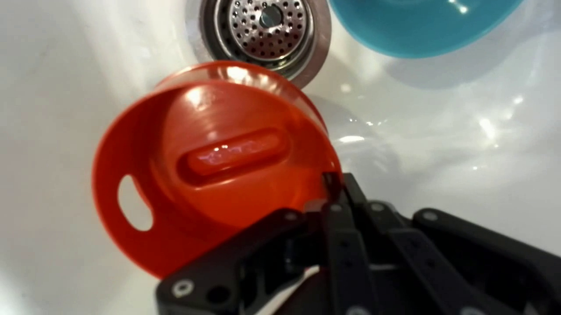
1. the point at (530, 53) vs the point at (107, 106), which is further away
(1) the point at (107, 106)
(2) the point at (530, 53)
1
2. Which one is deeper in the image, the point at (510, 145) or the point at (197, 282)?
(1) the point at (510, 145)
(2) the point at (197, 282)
1
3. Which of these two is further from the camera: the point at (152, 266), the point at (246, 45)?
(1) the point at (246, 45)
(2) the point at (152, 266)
1
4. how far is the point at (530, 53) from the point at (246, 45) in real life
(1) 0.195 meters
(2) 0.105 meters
1
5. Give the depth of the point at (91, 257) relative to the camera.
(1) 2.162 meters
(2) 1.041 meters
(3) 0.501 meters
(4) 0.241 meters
4
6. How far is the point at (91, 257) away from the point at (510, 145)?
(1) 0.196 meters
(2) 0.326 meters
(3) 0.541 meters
2
